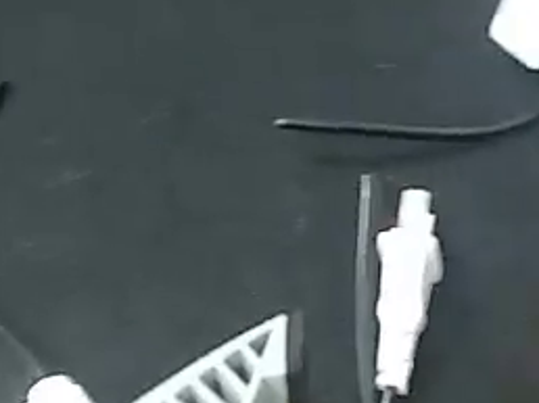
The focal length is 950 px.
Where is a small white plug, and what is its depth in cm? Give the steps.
Position in the image: (410, 249)
Edge pixels: (409, 191), (409, 376)
Size in the image = 376 - 191 = 185 px
Real size: about 4.9 cm
Distance from the camera = focal length * real size / size in the image = 950 * 4.9 / 185 = 25.2 cm
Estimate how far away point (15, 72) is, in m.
0.296
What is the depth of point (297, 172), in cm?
27.3
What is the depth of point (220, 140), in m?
0.280
